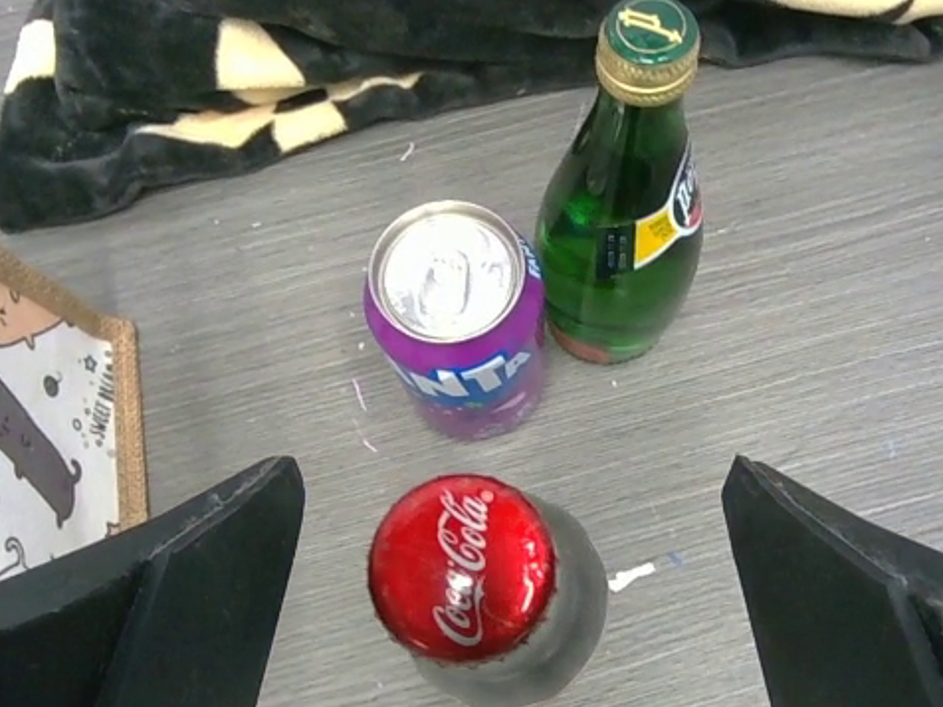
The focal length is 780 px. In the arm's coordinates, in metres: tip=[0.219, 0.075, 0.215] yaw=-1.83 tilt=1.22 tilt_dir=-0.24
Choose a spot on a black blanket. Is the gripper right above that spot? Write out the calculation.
Black blanket: at (209, 38)
Where the gripper would land: (543, 583)
Error right in the picture ≈ -0.159 m
Error up in the picture ≈ 0.252 m
Picture right, in the arm's axes = (cos(yaw), sin(yaw)) = (cos(-1.83), sin(-1.83)) = (-0.256, -0.967)
Picture up, in the arm's axes = (-sin(yaw), cos(yaw)) = (0.967, -0.256)
Move = error right × picture right + error up × picture up = -0.159 × (-0.256, -0.967) + 0.252 × (0.967, -0.256) = (0.284, 0.089) m
Goal = tip + move = (0.219, 0.075) + (0.284, 0.089) = (0.503, 0.164) m
Distance to move = √(0.284² + 0.089²) = 0.298 m
Lined up (within 0.02 m)? 0.298 ≥ 0.02, so no
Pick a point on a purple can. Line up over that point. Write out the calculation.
Purple can: at (456, 292)
Where the gripper would land: (543, 583)
Error right in the picture ≈ -0.026 m
Error up in the picture ≈ 0.085 m
Picture right, in the arm's axes = (cos(yaw), sin(yaw)) = (cos(-1.83), sin(-1.83)) = (-0.256, -0.967)
Picture up, in the arm's axes = (-sin(yaw), cos(yaw)) = (0.967, -0.256)
Move = error right × picture right + error up × picture up = -0.026 × (-0.256, -0.967) + 0.085 × (0.967, -0.256) = (0.089, 0.003) m
Goal = tip + move = (0.219, 0.075) + (0.089, 0.003) = (0.308, 0.078) m
Distance to move = √(0.089² + 0.003²) = 0.089 m
Lined up before the move (within 0.02 m)? 0.089 ≥ 0.02, so no
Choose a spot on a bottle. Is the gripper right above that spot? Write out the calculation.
Bottle: at (619, 218)
Where the gripper would land: (543, 583)
Error right in the picture ≈ 0.030 m
Error up in the picture ≈ 0.106 m
Picture right, in the arm's axes = (cos(yaw), sin(yaw)) = (cos(-1.83), sin(-1.83)) = (-0.256, -0.967)
Picture up, in the arm's axes = (-sin(yaw), cos(yaw)) = (0.967, -0.256)
Move = error right × picture right + error up × picture up = 0.030 × (-0.256, -0.967) + 0.106 × (0.967, -0.256) = (0.095, -0.056) m
Goal = tip + move = (0.219, 0.075) + (0.095, -0.056) = (0.314, 0.019) m
Distance to move = √(0.095² + (-0.056)²) = 0.110 m
Lined up (within 0.02 m)? 0.110 ≥ 0.02, so no
